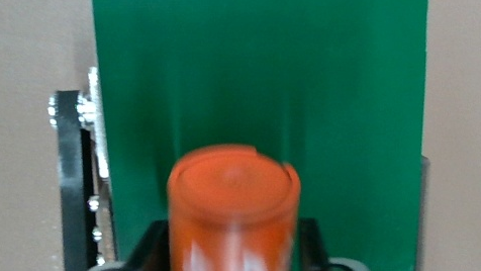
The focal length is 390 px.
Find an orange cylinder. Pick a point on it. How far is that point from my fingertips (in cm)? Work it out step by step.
Where the fingertips would meet: at (235, 239), depth ≈ 16.4 cm
Orange cylinder: at (232, 197), depth ≈ 13.7 cm
Ahead = object depth - fingertip depth = 13.7 - 16.4 = -2.7 cm
Right of the fingertips ≈ 0.1 cm
Down from the fingertips ≈ -2.5 cm
Total distance = √(ahead² + right² + down²) = √((-2.7)² + 0.1² + (-2.5)²) = 3.7 cm
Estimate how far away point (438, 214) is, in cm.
29.5
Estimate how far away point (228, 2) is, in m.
0.162
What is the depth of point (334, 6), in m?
0.172
